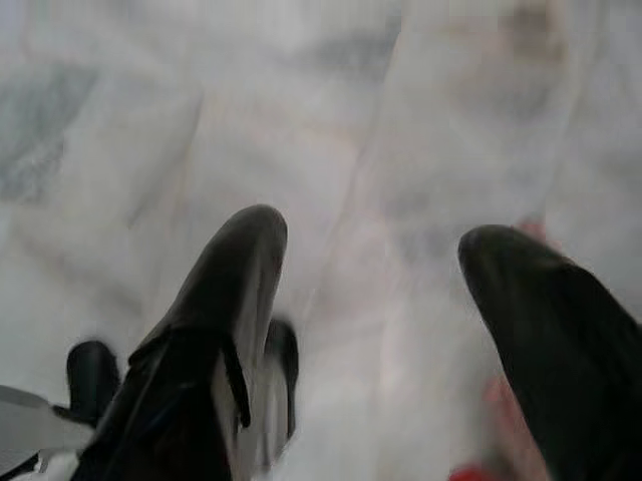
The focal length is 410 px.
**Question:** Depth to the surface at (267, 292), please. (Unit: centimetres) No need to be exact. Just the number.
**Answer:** 8

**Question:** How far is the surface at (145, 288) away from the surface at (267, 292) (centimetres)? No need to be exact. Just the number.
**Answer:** 62

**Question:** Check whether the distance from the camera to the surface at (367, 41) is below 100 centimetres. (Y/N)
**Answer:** Y

